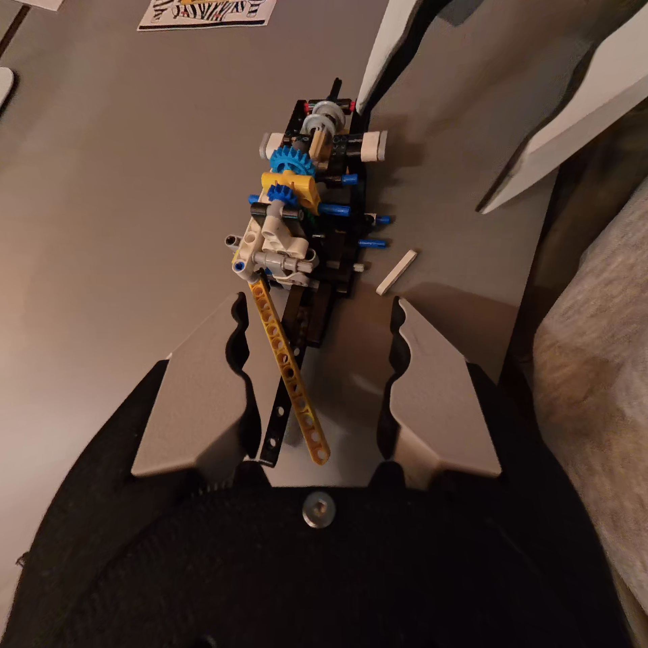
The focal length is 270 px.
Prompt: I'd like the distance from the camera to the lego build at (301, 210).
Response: Approx. 0.119 m.

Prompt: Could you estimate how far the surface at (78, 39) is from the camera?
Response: Approx. 0.288 m.

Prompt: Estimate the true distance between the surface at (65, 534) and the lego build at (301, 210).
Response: Approx. 0.119 m.

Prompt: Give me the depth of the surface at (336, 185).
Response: Approx. 0.137 m.

